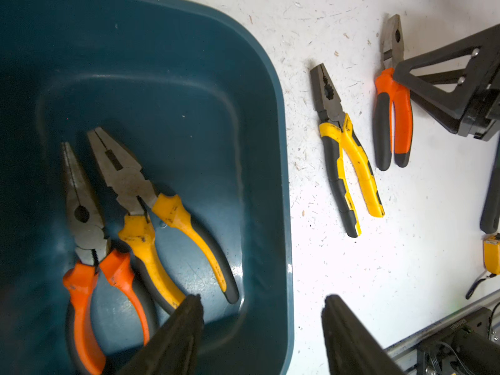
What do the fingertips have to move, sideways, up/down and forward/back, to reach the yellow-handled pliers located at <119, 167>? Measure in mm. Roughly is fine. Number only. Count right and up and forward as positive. -99, 34, 73
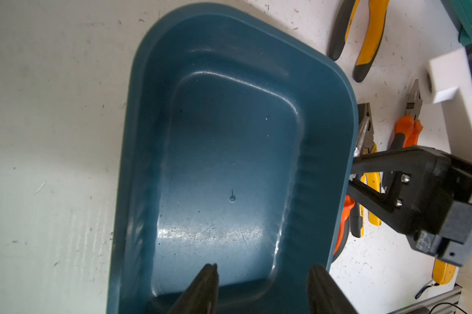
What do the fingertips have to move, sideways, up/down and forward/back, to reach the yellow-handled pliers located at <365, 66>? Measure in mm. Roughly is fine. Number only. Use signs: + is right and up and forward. 125, 88, 198
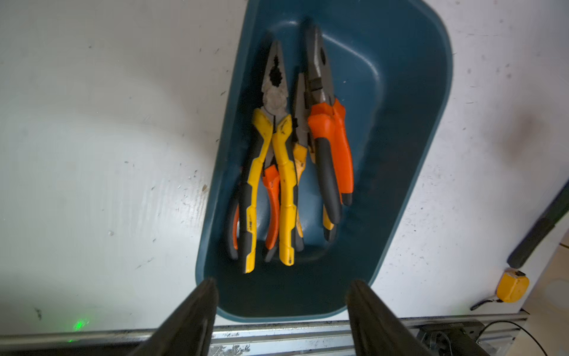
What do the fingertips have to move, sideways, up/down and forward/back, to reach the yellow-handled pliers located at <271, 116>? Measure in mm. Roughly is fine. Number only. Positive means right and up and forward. -10, 56, 104
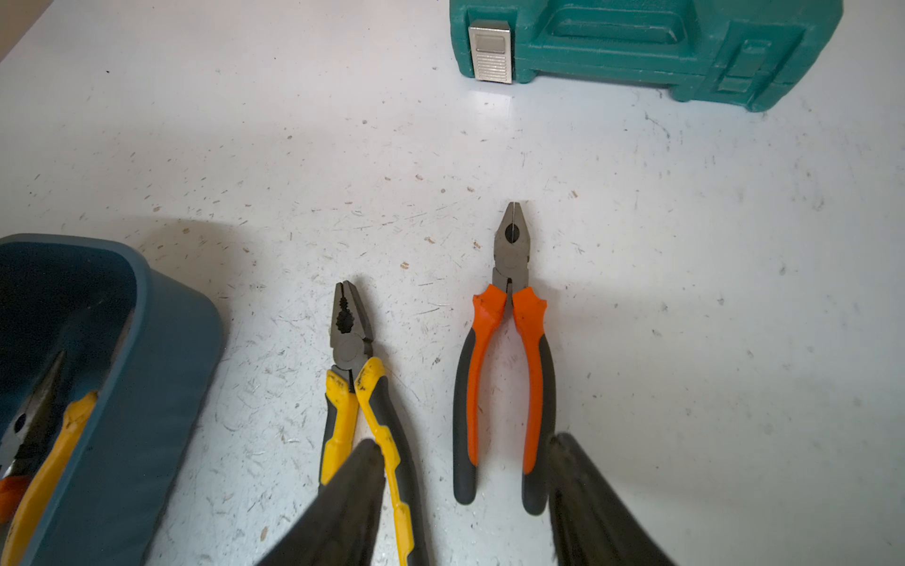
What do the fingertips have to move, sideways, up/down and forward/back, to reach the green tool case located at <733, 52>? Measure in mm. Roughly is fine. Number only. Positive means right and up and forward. 169, 118, 180
